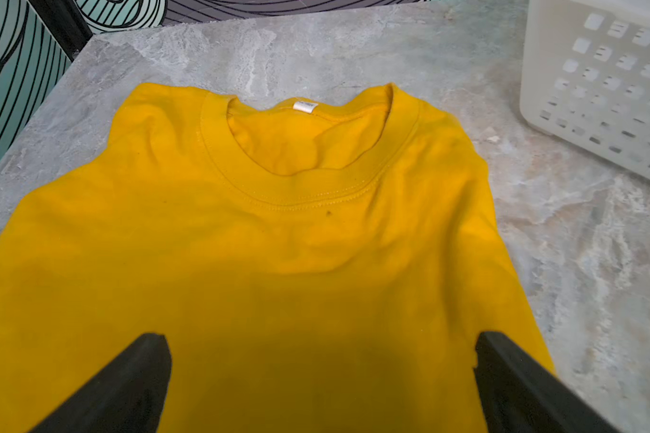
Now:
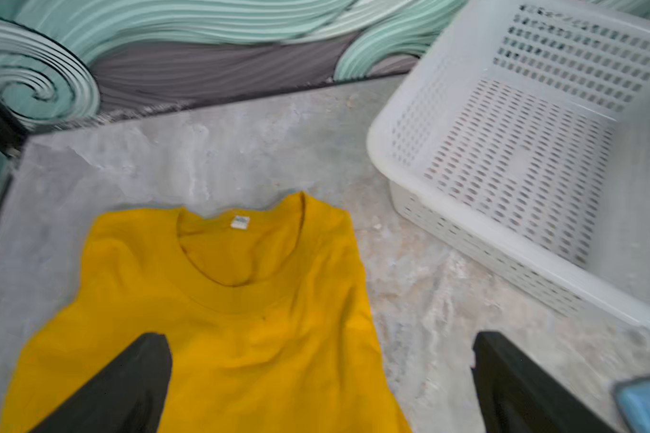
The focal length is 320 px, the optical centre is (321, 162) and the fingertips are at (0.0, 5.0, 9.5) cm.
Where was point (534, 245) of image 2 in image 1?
out of view
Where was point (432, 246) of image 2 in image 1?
[583, 169]
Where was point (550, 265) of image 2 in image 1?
out of view
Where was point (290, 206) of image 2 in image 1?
[372, 98]
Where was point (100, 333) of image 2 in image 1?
[116, 201]
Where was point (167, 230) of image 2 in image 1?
[215, 111]
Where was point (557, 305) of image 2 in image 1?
out of view
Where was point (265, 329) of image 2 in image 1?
[331, 228]
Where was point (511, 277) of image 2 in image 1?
out of view
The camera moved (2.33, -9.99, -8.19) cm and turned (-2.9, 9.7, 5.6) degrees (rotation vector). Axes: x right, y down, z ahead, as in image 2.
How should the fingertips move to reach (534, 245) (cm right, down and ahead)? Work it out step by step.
Same point in image 1: out of view, so can't triangulate
Depth by eye ≈ 21.3 cm
Right of the camera ≈ 14.2 cm
Down from the camera ≈ 5.2 cm
From the fingertips = (right, down, depth) − fingertips = (14.2, 5.2, 21.3) − (0.0, 5.0, 9.5) = (14.2, 0.2, 11.8) cm
If I closed now, would that point be between the fingertips? no
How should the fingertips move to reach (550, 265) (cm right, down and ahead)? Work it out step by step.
Same point in image 1: out of view, so can't triangulate
Depth by eye ≈ 20.7 cm
Right of the camera ≈ 14.8 cm
Down from the camera ≈ 6.2 cm
From the fingertips = (right, down, depth) − fingertips = (14.8, 6.2, 20.7) − (0.0, 5.0, 9.5) = (14.8, 1.2, 11.2) cm
If I closed now, would that point be between the fingertips? no
